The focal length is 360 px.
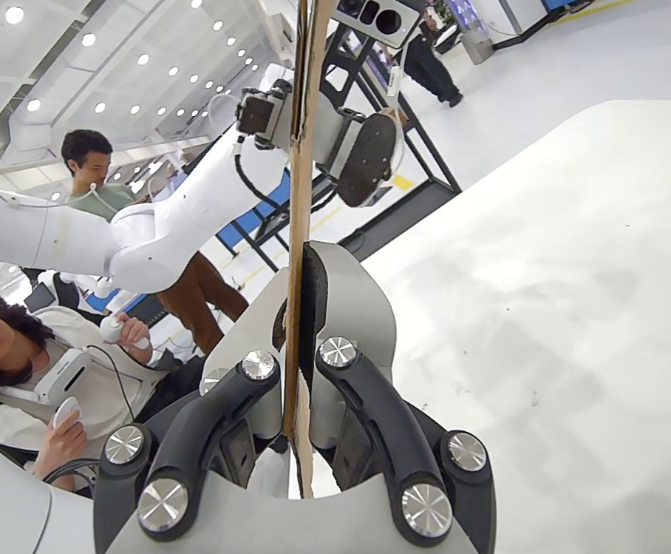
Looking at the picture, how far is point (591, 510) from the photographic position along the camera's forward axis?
20.3 centimetres

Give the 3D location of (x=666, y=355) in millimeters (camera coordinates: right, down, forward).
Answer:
(219, 52, 235)

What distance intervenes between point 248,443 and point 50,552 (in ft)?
1.051

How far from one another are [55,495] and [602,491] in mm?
425

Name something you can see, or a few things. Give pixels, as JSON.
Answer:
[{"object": "cardboard", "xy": [300, 179]}]

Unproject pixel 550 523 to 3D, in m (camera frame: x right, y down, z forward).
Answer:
(0.126, 0.145, 0.211)

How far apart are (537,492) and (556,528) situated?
23 mm

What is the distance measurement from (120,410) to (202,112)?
17.939 feet

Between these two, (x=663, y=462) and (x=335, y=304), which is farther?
(x=663, y=462)

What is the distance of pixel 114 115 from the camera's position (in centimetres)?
504.1

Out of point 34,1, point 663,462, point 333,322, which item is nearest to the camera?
point 333,322

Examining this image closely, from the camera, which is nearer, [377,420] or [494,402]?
[377,420]

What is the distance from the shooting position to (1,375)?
2.369ft

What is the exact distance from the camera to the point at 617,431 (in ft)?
0.733

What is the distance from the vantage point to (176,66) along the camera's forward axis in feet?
16.652

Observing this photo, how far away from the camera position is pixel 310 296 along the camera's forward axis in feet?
0.373

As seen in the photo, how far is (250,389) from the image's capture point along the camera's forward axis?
0.258 ft

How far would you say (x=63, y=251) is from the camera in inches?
16.84
